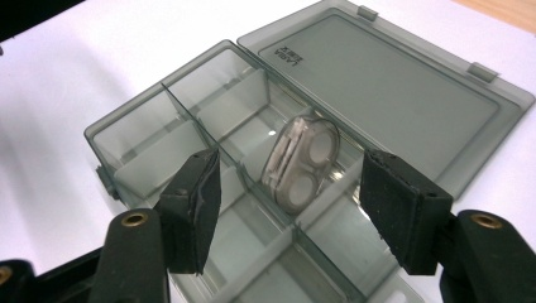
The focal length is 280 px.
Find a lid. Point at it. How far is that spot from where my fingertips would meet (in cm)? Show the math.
Where the fingertips would meet: pixel (289, 167), depth ~ 11.2 cm
Lid: pixel (430, 107), depth ~ 21.7 cm
Forward = object depth - fingertip depth = 21.7 - 11.2 = 10.5 cm
Right of the fingertips ~ 12.0 cm
Down from the fingertips ~ -4.1 cm
Distance = sqrt(forward**2 + right**2 + down**2) = sqrt(10.5**2 + 12.0**2 + (-4.1)**2) = 16.5 cm
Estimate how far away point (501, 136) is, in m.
0.197
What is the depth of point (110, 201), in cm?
20.8
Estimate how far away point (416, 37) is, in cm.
24.4
